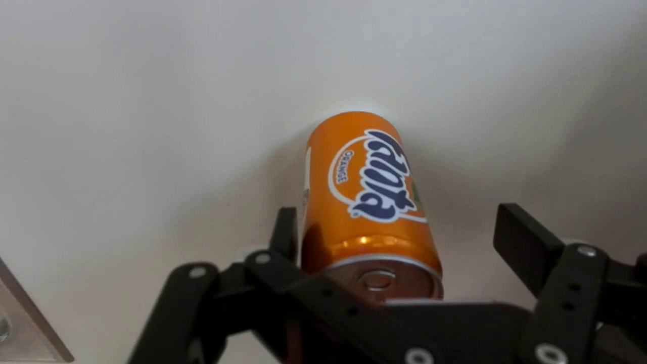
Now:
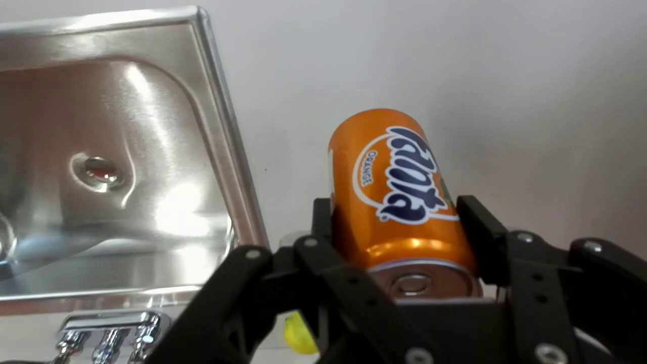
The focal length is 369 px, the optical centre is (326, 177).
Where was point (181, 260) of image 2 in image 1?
out of view
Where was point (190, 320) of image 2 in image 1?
on the gripper
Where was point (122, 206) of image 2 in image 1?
out of view
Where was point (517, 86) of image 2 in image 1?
hidden
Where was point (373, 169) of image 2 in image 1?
moved
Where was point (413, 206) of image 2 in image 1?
moved
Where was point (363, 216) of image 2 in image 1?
moved
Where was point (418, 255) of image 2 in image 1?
moved
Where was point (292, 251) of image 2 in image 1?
on the gripper
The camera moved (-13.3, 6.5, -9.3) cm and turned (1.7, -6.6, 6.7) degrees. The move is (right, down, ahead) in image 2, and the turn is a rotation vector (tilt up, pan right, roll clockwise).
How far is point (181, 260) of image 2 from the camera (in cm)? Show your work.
Same point in image 1: out of view, so can't triangulate
Estimated depth ≈ 50.5 cm
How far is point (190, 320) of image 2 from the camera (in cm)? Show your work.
Same point in image 1: it moves with the camera, so can't triangulate
Estimated depth ≈ 8.8 cm
